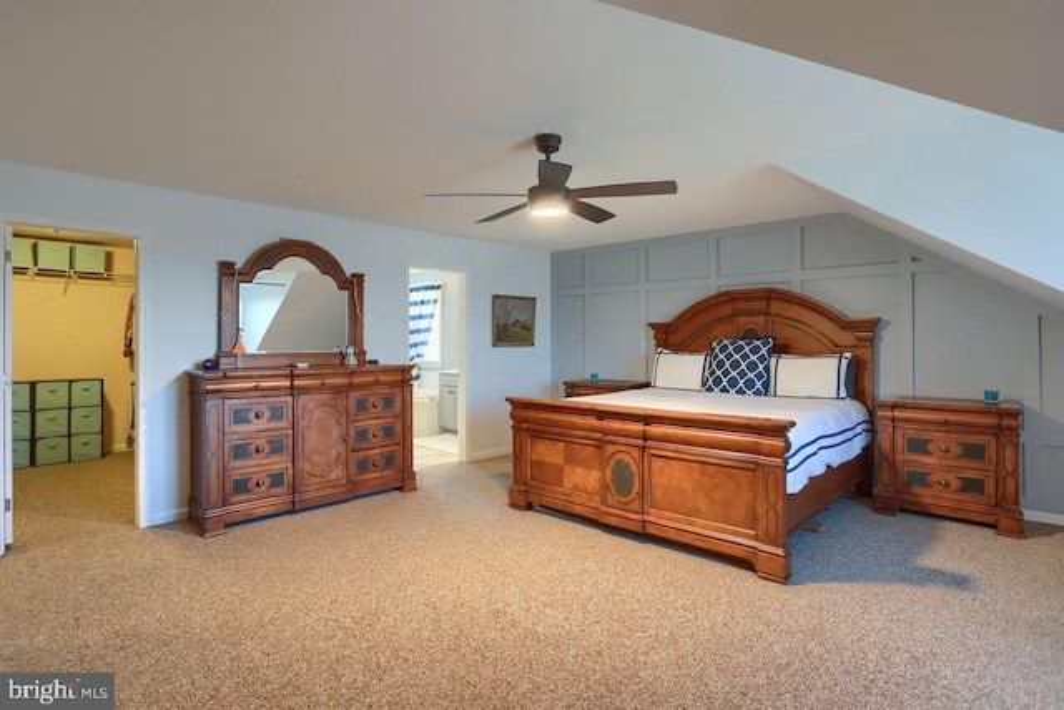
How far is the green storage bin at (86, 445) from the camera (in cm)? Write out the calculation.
Edge pixels: (69, 447), (102, 447)
True size ≈ 34.6 cm
Apparent size = 102 − 69 = 33 px
Focal length ≈ 570 px
Distance from the camera = focal length × true size / apparent size = 570 × 34.6 / 33 = 597.6 cm
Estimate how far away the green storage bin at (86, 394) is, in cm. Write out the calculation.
Edge pixels: (69, 393), (102, 393)
True size ≈ 34.7 cm
Apparent size = 102 − 69 = 33 px
Distance from the camera = focal length × true size / apparent size = 570 × 34.7 / 33 = 599.4 cm
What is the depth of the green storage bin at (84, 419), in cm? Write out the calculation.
Edge pixels: (69, 420), (102, 420)
True size ≈ 35.0 cm
Apparent size = 102 − 69 = 33 px
Distance from the camera = focal length × true size / apparent size = 570 × 35.0 / 33 = 604.5 cm
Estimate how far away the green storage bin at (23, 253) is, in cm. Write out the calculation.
Edge pixels: (22, 237), (22, 269)
True size ≈ 32.7 cm
Apparent size = 269 − 237 = 32 px
Distance from the camera = focal length × true size / apparent size = 570 × 32.7 / 32 = 582.5 cm
